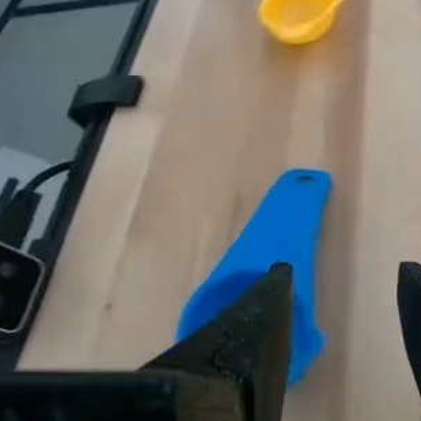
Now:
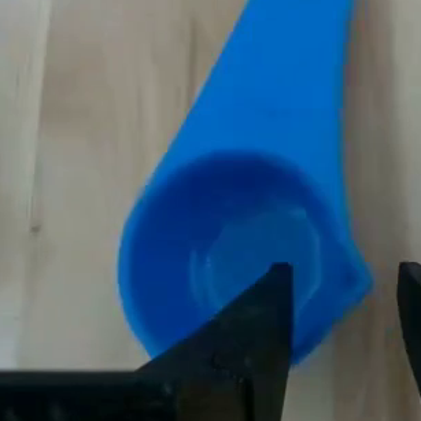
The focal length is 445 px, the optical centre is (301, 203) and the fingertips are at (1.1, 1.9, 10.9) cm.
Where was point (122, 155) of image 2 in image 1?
[180, 266]
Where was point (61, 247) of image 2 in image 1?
[125, 321]
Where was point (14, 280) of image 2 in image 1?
[85, 340]
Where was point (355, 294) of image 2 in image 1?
[311, 355]
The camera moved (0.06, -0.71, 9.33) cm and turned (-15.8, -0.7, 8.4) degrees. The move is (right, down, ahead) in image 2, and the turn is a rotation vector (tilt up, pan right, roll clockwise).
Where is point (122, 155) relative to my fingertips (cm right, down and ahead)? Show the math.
In image 1: (180, 266)
Lens distortion: small
Corrected for the turn = (180, 266) rotated by (15.8, 0.7, -8.4) degrees = (188, 159)
Shift in x = 188 − 122 = 66 px
Pixels from centre = 188 − 301 = -113 px
Depth = (focal length × move right − pixels from centre × move ahead) / shift = (445 × 0.06 − (-113) × 9.33) / 66 = (26.7 − (-1054.29)) / 66 = 1080.99 / 66 = 16.4 cm
Right of the camera = (x − centre x) × depth / focal length = (122 − 301) × 16.4 / 445 = -6.6 cm
Down from the camera = (y − centre y) × depth / focal length = (155 − 203) × 16.4 / 445 = -1.8 cm
Offset = (right, down, depth) − fingertips = (-6.6, -1.8, 16.4) − (1.1, 1.9, 10.9) = (-7.7, -3.7, 5.5) cm
Between the fingers? no
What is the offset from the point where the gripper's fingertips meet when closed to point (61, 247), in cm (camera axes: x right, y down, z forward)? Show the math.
In image 1: (125, 321)
Lens distortion: small
Corrected for the turn = (125, 321) rotated by (15.8, 0.7, -8.4) degrees = (148, 219)
Shift in x = 148 − 61 = 87 px
Pixels from centre = 148 − 301 = -153 px
Depth = (focal length × move right − pixels from centre × move ahead) / shift = (445 × 0.06 − (-153) × 9.33) / 87 = (26.7 − (-1427.49)) / 87 = 1454.19 / 87 = 16.7 cm
Right of the camera = (x − centre x) × depth / focal length = (61 − 301) × 16.7 / 445 = -9.0 cm
Down from the camera = (y − centre y) × depth / focal length = (247 − 203) × 16.7 / 445 = 1.7 cm
Offset = (right, down, depth) − fingertips = (-9.0, 1.7, 16.7) − (1.1, 1.9, 10.9) = (-10.1, -0.2, 5.8) cm
Between the fingers? no
